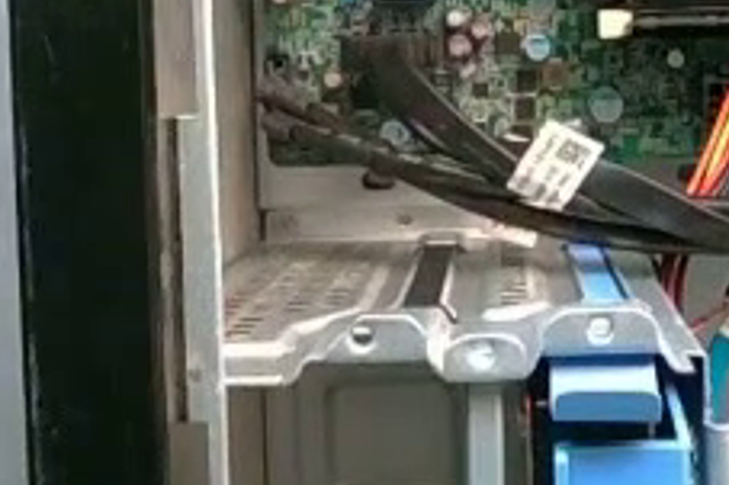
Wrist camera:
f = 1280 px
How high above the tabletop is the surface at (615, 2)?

30 mm

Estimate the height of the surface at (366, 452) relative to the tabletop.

0 mm

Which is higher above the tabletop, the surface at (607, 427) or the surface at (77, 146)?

The surface at (77, 146)

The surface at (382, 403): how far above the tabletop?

0 mm

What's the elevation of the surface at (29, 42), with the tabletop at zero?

173 mm

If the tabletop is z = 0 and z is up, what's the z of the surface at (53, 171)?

173 mm

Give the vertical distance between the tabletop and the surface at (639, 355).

151 mm

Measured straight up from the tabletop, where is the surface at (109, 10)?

173 mm

